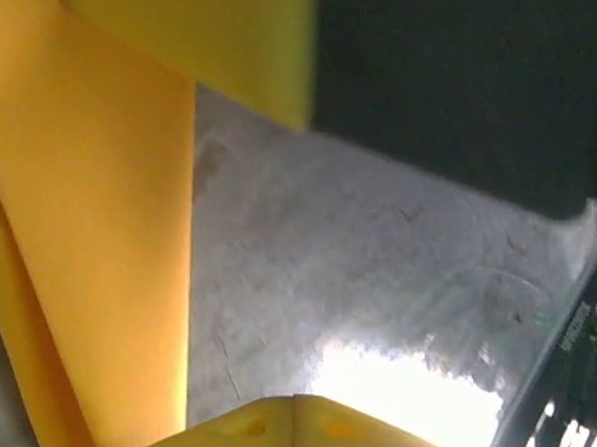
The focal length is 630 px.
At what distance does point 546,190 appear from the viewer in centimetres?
6.8

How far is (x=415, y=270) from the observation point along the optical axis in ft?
0.631

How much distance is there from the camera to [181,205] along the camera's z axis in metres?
0.104

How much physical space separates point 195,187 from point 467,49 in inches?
2.46

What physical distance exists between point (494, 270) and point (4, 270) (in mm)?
206

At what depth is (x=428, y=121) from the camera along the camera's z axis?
0.063m

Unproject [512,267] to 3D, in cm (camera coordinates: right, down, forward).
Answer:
(9.0, 1.8, 26.9)

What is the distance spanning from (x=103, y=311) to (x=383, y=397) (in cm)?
11.8

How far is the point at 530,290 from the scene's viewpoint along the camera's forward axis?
0.299 meters

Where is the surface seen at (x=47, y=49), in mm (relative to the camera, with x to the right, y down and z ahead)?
(-33, -23, 80)

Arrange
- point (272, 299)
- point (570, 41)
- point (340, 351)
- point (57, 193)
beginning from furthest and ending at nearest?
point (340, 351), point (272, 299), point (57, 193), point (570, 41)

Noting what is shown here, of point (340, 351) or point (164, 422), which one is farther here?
point (340, 351)

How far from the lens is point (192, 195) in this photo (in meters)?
0.108

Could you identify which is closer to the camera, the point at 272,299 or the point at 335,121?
the point at 335,121

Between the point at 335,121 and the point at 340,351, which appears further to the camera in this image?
the point at 340,351

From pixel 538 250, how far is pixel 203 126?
0.748 ft

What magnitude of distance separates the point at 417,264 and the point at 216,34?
14.1cm

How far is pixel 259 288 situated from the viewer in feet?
0.433

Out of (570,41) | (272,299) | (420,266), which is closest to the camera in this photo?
(570,41)

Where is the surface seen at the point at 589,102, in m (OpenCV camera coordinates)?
(0.029, -0.012, 0.064)

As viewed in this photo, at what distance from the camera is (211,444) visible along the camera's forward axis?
2.97 inches

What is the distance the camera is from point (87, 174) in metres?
0.088

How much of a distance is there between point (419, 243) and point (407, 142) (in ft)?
0.425
